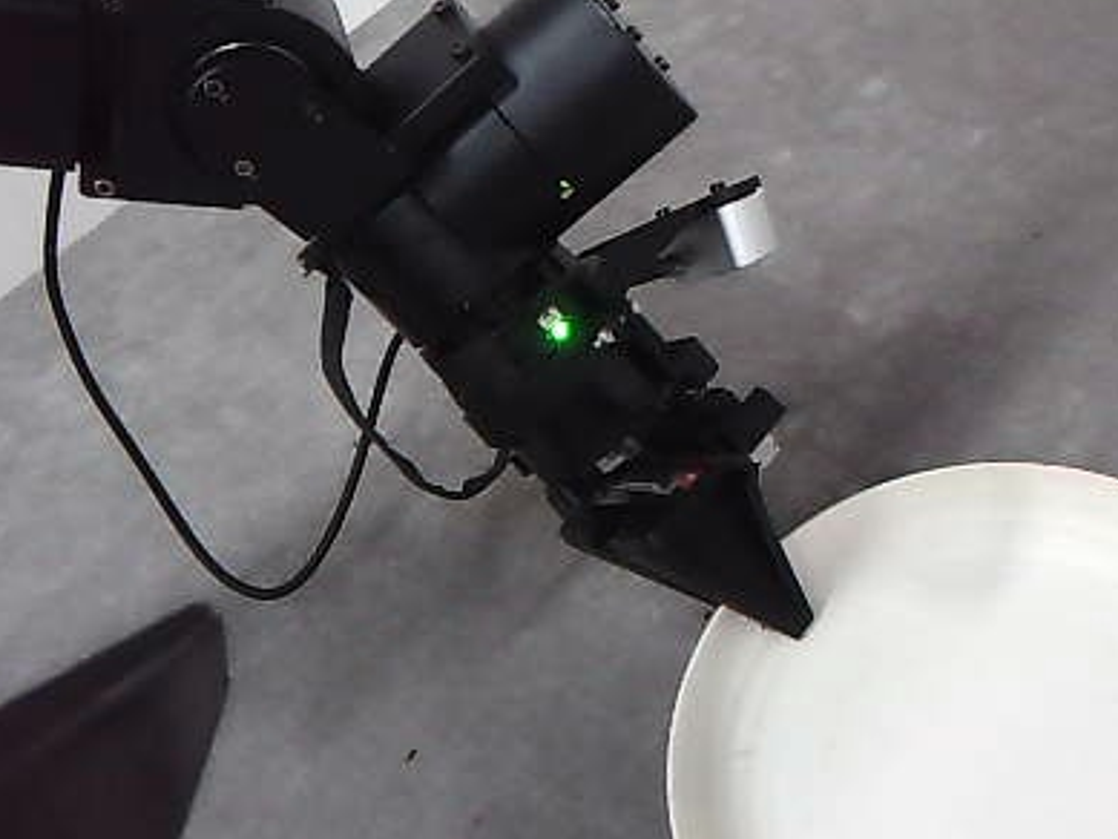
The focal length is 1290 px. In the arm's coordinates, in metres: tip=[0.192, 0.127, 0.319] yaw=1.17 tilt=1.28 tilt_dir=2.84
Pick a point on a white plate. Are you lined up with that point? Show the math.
White plate: at (992, 800)
Where the gripper would land if lowered straight down: below the image
Gap right in the image ≈ 0.008 m
Gap up in the image ≈ 0.148 m
Image right, in the arm's axes = (cos(yaw), sin(yaw)) = (cos(1.17), sin(1.17)) = (0.390, 0.921)
Image up, in the arm's axes = (-sin(yaw), cos(yaw)) = (-0.921, 0.390)
Move = gap right × image right + gap up × image up = 0.008 × (0.390, 0.921) + 0.148 × (-0.921, 0.390) = (-0.133, 0.065) m
New position = tip + move = (0.192, 0.127) + (-0.133, 0.065) = (0.059, 0.192) m
Length of the move = √((-0.133)² + 0.065²) = 0.148 m
Lined up (within 0.02 m)? 0.148 ≥ 0.02, so no
